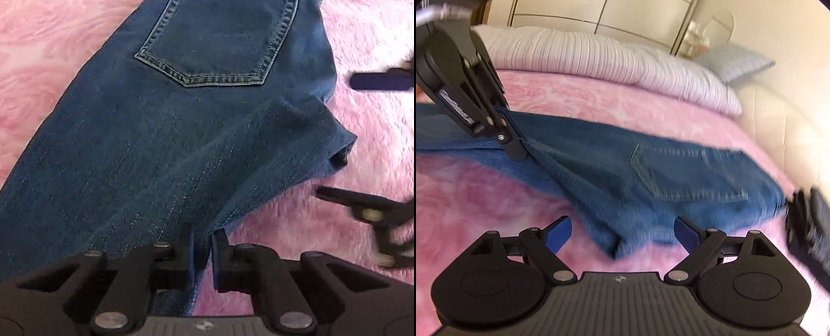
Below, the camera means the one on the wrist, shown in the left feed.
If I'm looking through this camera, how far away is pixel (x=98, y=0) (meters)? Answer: 0.368 meters
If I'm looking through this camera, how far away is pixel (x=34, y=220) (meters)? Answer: 0.195 meters
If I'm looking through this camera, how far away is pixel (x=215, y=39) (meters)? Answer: 0.295 meters
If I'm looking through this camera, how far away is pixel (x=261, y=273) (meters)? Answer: 0.083 meters
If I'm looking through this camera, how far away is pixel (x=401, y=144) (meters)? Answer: 0.256 meters
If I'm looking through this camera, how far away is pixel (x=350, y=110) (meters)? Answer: 0.275 meters
